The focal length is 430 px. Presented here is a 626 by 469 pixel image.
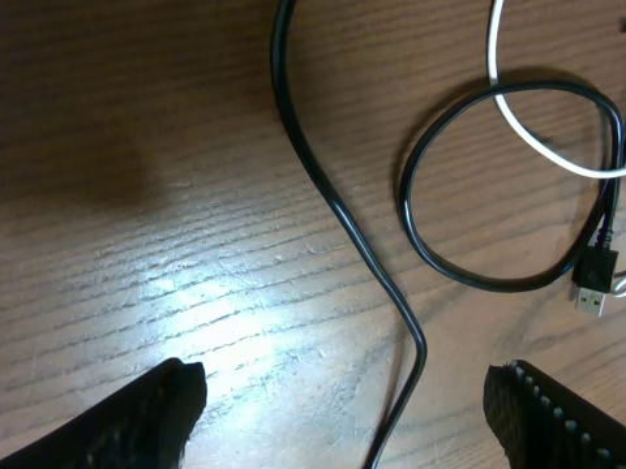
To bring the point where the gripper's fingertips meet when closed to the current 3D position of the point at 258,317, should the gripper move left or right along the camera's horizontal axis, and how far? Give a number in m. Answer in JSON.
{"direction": "left", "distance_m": 0.027}

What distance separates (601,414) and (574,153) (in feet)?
0.504

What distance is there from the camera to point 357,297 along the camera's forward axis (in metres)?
0.170

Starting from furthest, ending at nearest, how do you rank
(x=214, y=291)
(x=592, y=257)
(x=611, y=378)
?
(x=611, y=378)
(x=592, y=257)
(x=214, y=291)

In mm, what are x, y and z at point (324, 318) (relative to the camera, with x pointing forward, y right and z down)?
(168, 5, 33)

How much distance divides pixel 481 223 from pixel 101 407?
0.155m

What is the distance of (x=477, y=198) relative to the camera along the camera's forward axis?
174mm

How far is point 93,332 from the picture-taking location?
0.143 metres

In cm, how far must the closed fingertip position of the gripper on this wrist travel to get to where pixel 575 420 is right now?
4.7

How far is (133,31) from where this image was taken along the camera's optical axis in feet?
0.404

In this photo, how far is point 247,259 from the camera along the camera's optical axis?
0.152 metres

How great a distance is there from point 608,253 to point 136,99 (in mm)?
215

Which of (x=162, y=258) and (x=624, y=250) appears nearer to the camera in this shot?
(x=162, y=258)

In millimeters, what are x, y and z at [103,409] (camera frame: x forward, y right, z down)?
(72, -34, 29)

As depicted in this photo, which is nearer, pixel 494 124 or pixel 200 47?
pixel 200 47

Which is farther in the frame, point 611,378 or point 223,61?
point 611,378

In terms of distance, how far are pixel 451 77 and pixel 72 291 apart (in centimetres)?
14.9

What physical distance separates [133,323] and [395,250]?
0.098 metres

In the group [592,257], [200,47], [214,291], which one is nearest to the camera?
[200,47]

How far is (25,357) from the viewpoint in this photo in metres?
0.139

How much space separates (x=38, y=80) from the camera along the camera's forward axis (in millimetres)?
120

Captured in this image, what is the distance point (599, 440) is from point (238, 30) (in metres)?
0.134

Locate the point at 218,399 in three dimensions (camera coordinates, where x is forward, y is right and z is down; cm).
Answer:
(16.4, -3.6, 6.3)

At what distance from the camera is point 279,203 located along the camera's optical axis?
5.88 inches

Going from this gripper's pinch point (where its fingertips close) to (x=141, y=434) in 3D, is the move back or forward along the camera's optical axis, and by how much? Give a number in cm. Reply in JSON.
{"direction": "back", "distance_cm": 1.7}

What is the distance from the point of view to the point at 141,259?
141 millimetres

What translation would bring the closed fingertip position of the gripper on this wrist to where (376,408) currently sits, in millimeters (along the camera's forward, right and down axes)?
(94, 22, 45)
